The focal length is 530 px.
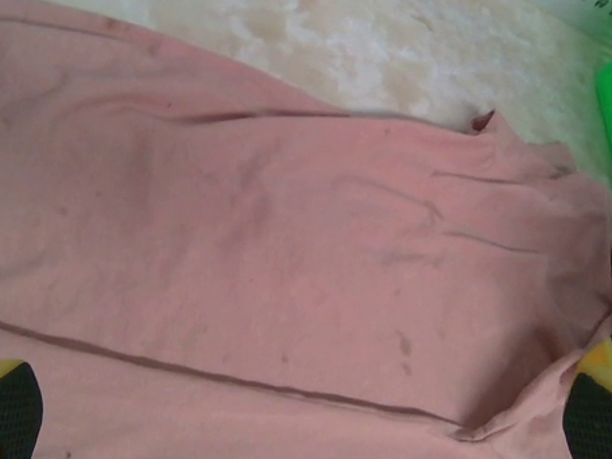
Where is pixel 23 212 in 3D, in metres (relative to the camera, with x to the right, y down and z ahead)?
(-0.160, -0.010, 0.297)

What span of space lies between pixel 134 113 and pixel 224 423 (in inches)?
7.98

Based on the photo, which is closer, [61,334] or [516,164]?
[61,334]

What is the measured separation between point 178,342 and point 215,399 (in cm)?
3.9

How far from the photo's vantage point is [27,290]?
285 mm

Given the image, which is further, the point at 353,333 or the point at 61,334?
the point at 353,333

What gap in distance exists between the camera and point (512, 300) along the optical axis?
17.35 inches

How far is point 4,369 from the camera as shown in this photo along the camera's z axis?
87 millimetres

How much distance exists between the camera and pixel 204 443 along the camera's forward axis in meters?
0.301

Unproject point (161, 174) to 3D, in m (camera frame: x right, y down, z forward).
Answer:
(-0.094, -0.036, 0.341)

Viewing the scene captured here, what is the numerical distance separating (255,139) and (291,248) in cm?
8.4

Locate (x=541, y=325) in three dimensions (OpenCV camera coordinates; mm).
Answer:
(194, 79, 445)

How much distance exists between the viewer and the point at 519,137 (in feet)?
1.677

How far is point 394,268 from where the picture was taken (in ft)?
1.304

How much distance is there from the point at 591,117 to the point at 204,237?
476mm

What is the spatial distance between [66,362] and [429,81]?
37.9 centimetres

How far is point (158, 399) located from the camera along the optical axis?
29.8 cm

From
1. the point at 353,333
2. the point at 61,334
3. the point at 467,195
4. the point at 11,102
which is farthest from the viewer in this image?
the point at 467,195

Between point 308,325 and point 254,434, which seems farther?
point 308,325

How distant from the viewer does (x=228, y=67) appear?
39.2 centimetres

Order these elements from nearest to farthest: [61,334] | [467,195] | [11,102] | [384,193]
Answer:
1. [61,334]
2. [11,102]
3. [384,193]
4. [467,195]

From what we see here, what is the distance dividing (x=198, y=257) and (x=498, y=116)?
0.293 meters

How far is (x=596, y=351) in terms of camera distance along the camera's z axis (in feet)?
1.190
